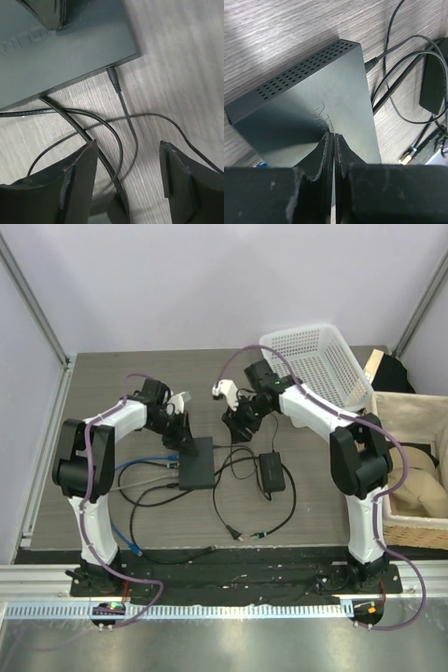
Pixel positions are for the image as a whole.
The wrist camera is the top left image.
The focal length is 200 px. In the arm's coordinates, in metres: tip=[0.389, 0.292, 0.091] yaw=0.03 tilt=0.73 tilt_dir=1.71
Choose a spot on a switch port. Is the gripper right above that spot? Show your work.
Switch port: at (110, 67)
Going straight down, the gripper lands at: (134, 132)
Gap right in the picture ~ -0.022 m
Gap up in the picture ~ 0.064 m
Picture right, in the arm's axes = (cos(yaw), sin(yaw)) = (cos(0.03), sin(0.03)) = (1.000, 0.030)
Picture up, in the arm's axes = (-sin(yaw), cos(yaw)) = (-0.030, 1.000)
Move = gap right * picture right + gap up * picture up = -0.022 * (1.000, 0.030) + 0.064 * (-0.030, 1.000) = (-0.024, 0.063) m
Target = tip + move = (0.389, 0.292) + (-0.024, 0.063) = (0.365, 0.355) m
Distance to move = sqrt((-0.024)**2 + 0.063**2) = 0.067 m
Lined up (within 0.02 m)? 0.067 >= 0.02, so no
